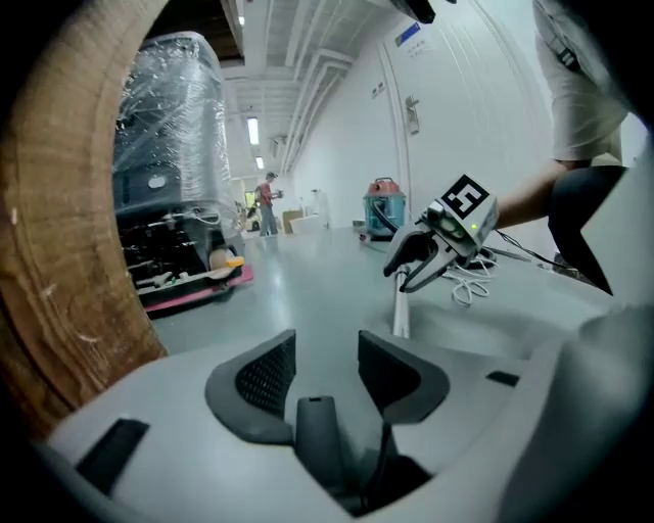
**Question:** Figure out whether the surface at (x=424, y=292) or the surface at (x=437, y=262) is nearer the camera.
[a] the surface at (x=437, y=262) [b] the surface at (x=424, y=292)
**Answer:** a

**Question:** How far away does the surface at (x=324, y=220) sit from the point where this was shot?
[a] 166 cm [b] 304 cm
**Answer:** b

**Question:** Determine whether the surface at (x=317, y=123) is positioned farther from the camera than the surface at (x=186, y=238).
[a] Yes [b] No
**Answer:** a

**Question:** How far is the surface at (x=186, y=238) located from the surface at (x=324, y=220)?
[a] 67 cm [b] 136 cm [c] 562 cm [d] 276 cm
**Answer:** d

